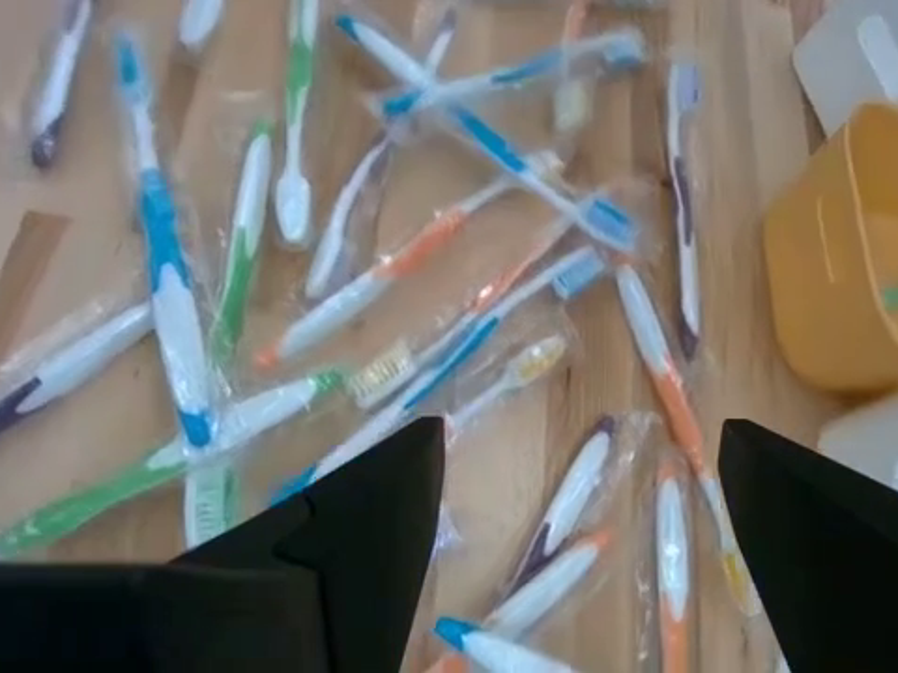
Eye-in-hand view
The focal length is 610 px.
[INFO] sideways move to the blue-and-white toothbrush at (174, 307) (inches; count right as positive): -5.5
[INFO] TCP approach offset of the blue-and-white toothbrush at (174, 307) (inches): 4.6
